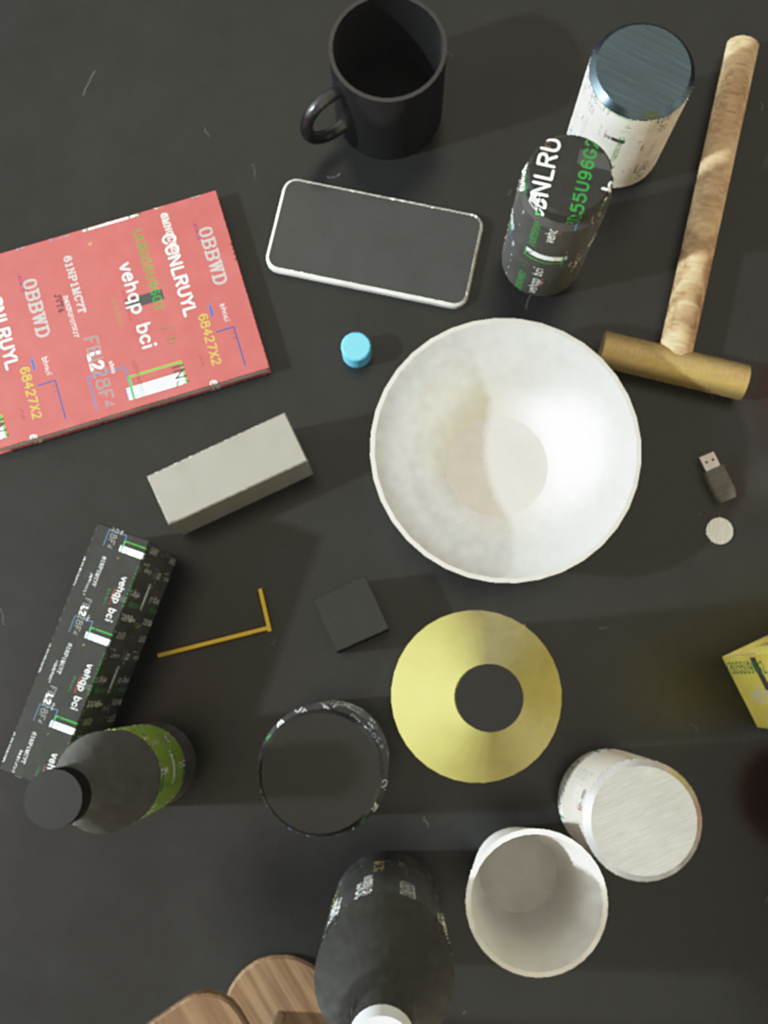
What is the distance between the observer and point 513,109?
0.847 meters

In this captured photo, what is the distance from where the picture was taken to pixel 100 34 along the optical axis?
86.2 cm

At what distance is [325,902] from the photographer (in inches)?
29.61

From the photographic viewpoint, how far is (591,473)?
2.547ft

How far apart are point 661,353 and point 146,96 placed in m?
0.459

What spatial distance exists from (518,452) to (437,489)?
0.223 ft

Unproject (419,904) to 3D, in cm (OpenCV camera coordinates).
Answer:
(2.0, 22.4, 60.2)

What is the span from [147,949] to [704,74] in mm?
795

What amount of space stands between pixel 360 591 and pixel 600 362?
0.768ft

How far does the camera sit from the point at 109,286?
813 millimetres

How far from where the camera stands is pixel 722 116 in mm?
818

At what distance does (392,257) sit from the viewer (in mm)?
820

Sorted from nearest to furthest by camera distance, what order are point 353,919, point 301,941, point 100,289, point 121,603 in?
point 353,919, point 121,603, point 301,941, point 100,289

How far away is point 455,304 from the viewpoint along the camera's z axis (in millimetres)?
813

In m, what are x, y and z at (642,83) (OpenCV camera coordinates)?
(0.179, -0.297, 0.730)

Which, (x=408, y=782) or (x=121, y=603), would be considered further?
(x=408, y=782)

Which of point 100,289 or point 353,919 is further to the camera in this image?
point 100,289
